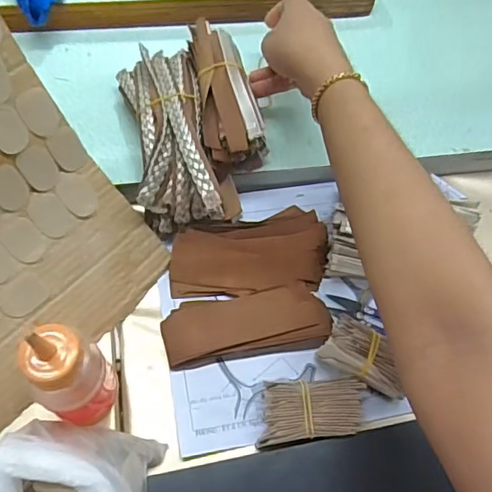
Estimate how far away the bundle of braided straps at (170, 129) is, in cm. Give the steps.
Endpoints: (140, 44), (181, 227)
Real size ≈ 16.4 cm
Size in the image = √((181 − 140)² + (227 − 44)²) = 188 px
Focal length ≈ 500 px
Distance from the camera = focal length × real size / size in the image = 500 × 16.4 / 188 = 43.6 cm
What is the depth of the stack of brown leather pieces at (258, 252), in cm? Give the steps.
Endpoints: (169, 263), (328, 249)
Real size ≈ 13.8 cm
Size in the image = √((328 − 169)² + (263 − 249)²) = 160 px
Distance from the camera = focal length × real size / size in the image = 500 × 13.8 / 160 = 43.1 cm
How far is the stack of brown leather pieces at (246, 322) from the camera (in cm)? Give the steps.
Endpoints: (162, 339), (328, 312)
Real size ≈ 13.7 cm
Size in the image = √((328 − 162)² + (339 − 312)²) = 168 px
Distance from the camera = focal length × real size / size in the image = 500 × 13.7 / 168 = 40.8 cm
